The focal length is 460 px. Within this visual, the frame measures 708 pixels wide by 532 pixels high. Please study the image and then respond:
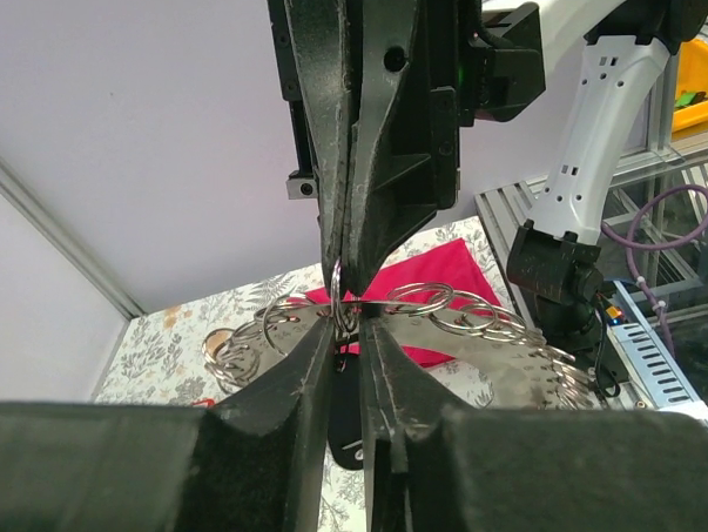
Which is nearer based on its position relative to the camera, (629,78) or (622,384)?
(629,78)

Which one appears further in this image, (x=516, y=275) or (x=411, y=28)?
(x=516, y=275)

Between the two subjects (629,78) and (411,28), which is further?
(629,78)

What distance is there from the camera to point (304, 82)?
0.157 meters

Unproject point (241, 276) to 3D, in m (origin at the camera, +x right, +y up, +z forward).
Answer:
(-0.227, -0.021, 0.921)

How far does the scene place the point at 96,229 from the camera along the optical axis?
0.838 meters

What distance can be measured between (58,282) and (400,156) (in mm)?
842

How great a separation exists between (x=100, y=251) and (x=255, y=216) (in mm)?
315

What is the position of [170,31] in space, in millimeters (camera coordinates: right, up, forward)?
(-257, 330, 639)

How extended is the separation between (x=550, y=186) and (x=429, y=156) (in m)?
0.339

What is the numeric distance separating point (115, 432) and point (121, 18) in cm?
75.7

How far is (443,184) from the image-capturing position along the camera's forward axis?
0.193 m

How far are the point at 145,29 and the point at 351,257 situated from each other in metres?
0.667

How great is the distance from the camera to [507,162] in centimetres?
78.2

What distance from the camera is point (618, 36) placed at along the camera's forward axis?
16.32 inches

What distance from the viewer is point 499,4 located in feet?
1.017

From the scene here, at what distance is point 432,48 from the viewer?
0.184 meters

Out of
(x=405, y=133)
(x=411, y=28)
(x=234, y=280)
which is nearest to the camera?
(x=411, y=28)

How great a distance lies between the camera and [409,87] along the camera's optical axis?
0.569 ft

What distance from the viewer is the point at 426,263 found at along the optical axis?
2.336 ft

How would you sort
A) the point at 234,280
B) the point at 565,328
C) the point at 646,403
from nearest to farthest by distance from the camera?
1. the point at 646,403
2. the point at 565,328
3. the point at 234,280

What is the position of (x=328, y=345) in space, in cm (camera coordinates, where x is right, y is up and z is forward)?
(-0.7, -2.0, 11.5)

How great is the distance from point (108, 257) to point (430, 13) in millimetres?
869
